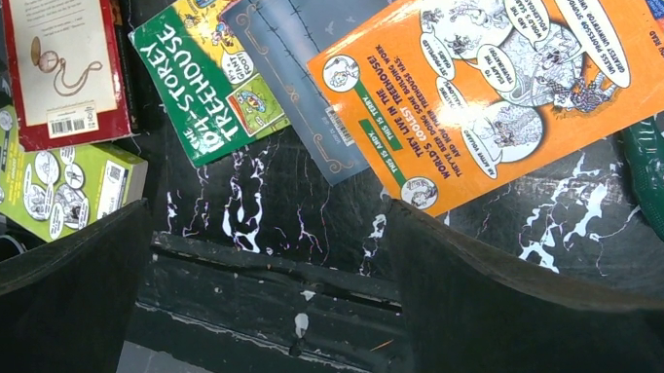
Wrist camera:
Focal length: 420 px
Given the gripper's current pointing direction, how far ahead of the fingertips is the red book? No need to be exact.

289 mm.

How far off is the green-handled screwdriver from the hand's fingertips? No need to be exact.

253 mm.

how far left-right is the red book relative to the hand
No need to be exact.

Left by 192 mm.

